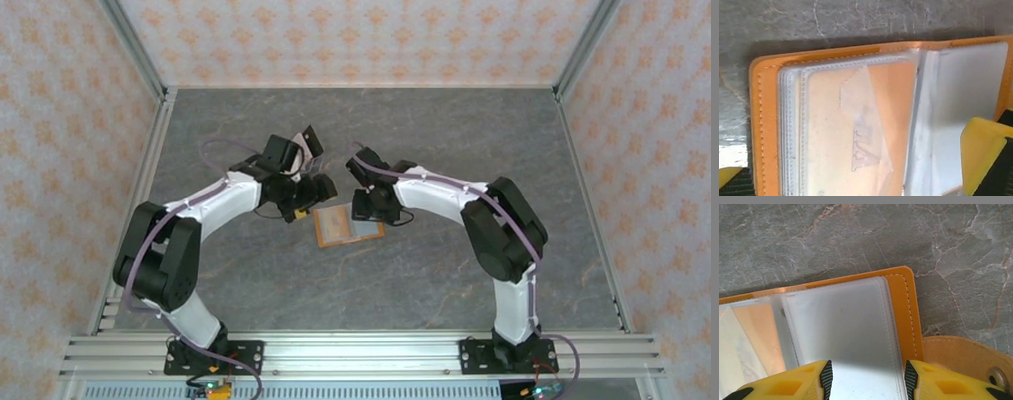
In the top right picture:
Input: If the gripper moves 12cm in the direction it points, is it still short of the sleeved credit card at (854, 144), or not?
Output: nope
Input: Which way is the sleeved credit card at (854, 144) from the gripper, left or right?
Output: left
